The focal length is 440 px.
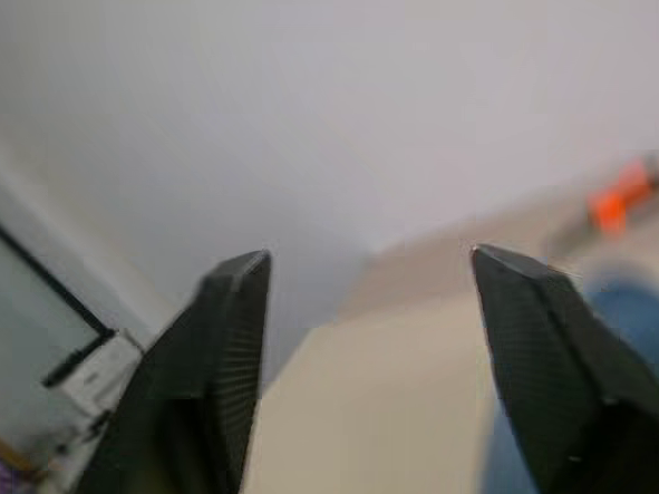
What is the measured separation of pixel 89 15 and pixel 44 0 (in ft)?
0.392

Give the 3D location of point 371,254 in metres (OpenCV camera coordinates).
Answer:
(0.084, 0.015, 0.876)

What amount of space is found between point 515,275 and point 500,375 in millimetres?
23

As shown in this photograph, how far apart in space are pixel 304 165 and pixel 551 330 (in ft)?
2.530

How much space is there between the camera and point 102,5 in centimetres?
80.4

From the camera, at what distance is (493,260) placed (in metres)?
0.093

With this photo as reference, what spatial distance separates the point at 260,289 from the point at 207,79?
31.92 inches

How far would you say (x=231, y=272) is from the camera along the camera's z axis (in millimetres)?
79

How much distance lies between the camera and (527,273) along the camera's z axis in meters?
0.077

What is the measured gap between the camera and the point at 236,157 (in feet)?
2.883

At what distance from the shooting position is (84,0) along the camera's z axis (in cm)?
81.5

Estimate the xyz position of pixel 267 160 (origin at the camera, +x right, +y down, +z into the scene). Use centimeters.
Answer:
(-12.1, -16.9, 84.8)

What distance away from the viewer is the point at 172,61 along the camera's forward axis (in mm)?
816

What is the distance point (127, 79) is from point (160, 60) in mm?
109

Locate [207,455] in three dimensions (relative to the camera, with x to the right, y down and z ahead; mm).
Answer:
(-18, 30, 64)

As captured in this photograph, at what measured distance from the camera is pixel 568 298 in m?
0.071

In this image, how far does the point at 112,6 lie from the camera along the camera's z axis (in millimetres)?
797

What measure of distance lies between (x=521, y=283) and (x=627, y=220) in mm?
455
